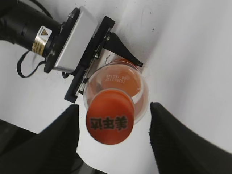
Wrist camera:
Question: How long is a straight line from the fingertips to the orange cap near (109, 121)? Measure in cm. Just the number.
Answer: 2.0

